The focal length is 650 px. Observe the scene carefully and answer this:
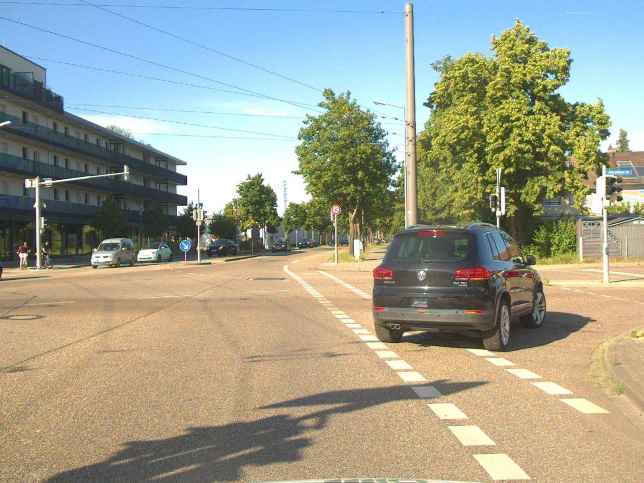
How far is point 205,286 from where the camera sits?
19735 mm

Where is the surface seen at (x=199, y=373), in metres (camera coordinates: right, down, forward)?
(-1.37, 1.41, 7.33)

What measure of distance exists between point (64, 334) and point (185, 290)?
8163 mm

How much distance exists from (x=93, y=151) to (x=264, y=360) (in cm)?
6550

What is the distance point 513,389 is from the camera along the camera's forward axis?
644 centimetres

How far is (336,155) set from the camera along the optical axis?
156 feet

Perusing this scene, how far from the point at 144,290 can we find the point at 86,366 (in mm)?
10865

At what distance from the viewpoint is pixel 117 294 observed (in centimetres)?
1683

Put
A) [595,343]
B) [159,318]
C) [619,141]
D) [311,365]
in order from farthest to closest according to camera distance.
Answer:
[619,141]
[159,318]
[595,343]
[311,365]

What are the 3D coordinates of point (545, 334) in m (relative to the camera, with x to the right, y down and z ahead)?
(3.46, 1.37, 9.99)

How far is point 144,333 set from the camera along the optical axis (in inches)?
413

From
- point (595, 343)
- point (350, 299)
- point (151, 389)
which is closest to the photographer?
point (151, 389)

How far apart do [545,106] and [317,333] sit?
24.4 meters

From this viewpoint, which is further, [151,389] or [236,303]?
[236,303]

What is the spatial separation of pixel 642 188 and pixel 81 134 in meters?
52.3

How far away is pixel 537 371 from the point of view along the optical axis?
7256mm

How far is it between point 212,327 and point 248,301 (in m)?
4.38

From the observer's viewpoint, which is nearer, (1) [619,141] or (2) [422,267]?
(2) [422,267]

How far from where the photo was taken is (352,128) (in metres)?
48.3

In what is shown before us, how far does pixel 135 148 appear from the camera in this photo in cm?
8030

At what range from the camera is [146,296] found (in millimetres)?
16472

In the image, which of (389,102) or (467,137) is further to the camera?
(389,102)

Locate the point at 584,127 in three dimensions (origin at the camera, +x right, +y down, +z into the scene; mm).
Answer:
(13450, -5569, 32913)
